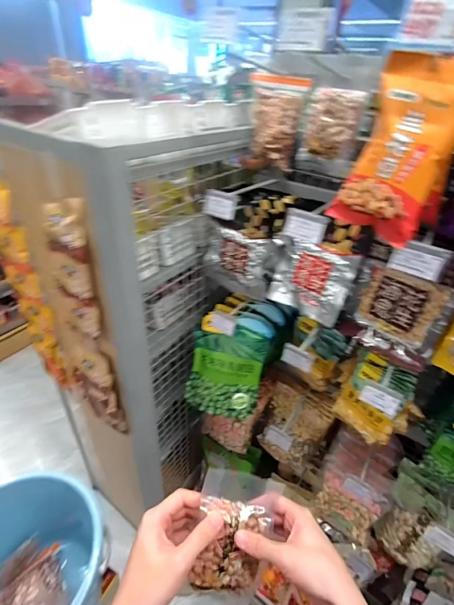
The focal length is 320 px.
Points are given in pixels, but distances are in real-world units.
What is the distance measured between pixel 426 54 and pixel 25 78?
2197mm

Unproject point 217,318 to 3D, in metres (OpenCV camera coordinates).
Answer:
(-0.021, 0.035, 0.717)

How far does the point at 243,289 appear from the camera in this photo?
72.1cm

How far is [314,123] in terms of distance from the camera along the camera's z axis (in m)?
0.58

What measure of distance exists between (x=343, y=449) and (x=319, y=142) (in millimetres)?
761

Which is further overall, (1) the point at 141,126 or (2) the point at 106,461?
(2) the point at 106,461

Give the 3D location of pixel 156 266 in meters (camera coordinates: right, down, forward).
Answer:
(-0.153, -0.077, 0.695)

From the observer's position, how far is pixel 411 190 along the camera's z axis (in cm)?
39.7

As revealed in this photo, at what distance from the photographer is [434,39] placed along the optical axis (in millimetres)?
331

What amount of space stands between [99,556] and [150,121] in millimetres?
771

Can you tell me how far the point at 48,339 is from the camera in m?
0.83

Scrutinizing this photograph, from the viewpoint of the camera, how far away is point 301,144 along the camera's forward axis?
61.5 cm

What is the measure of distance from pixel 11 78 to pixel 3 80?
4.3cm

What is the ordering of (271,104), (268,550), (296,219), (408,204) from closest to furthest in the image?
(268,550) → (408,204) → (296,219) → (271,104)

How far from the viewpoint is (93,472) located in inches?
53.27

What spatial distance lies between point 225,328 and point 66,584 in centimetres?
70.6

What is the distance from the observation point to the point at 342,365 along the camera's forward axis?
75.5cm

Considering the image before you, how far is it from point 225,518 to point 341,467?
540 millimetres

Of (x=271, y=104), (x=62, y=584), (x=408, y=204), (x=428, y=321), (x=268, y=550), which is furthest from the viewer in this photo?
(x=62, y=584)

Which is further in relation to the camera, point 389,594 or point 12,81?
point 12,81

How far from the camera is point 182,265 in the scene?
72.1 cm

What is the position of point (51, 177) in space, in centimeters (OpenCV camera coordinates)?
(-28.8, -20.5, 52.4)

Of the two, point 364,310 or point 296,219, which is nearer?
point 296,219
